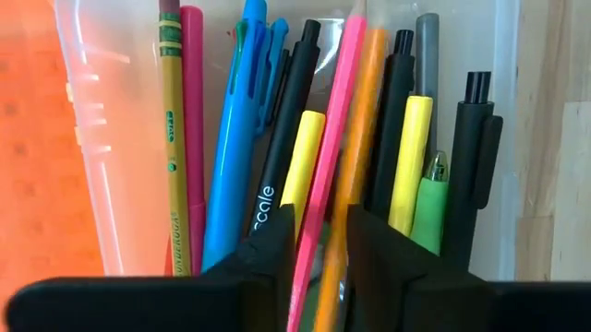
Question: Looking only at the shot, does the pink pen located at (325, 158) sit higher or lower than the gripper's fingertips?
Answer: higher

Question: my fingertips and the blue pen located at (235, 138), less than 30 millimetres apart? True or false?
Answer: false

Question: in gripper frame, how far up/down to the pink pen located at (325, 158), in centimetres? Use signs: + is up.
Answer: 2

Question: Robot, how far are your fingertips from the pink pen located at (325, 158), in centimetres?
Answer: 2

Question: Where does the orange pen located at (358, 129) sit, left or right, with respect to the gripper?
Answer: right

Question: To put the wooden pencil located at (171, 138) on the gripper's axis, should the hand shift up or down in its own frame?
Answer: up

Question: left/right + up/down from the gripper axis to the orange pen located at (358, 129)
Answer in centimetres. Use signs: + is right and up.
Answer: [1, 3]

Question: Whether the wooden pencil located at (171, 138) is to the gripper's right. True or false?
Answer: false

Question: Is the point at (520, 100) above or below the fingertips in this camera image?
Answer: above

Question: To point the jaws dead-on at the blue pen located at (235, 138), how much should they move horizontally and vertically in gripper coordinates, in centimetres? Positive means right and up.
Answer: [-3, 3]

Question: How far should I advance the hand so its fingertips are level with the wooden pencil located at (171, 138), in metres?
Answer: 0.01

